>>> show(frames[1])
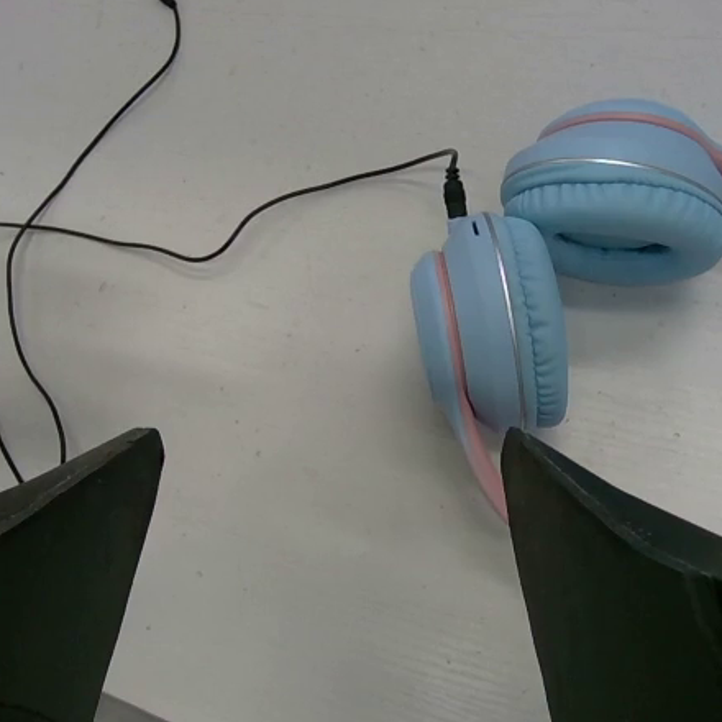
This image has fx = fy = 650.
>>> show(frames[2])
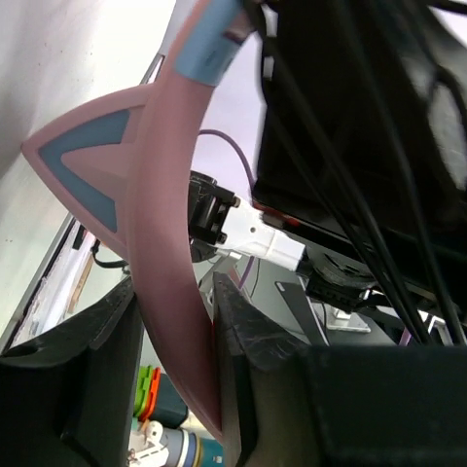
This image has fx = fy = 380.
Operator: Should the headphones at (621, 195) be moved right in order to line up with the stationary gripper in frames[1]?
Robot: No
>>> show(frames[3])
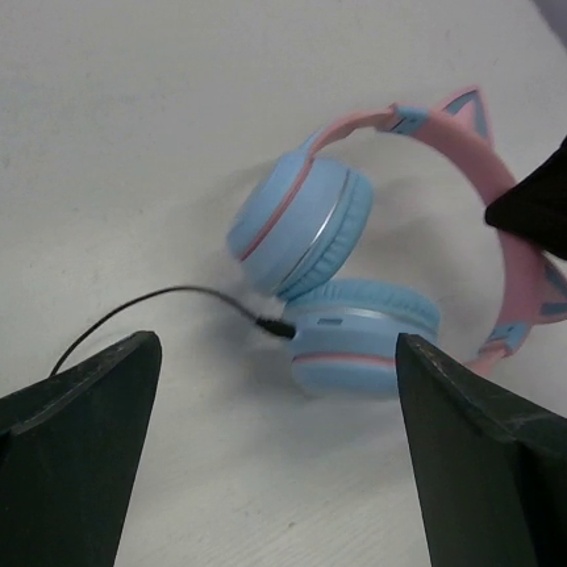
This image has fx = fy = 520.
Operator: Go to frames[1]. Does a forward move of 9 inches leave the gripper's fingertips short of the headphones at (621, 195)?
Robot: No
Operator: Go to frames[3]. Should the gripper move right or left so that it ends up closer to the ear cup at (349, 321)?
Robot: Right
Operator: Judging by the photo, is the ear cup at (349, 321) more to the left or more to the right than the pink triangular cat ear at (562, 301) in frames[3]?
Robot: Left
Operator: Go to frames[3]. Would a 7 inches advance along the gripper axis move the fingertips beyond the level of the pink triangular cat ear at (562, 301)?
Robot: Yes
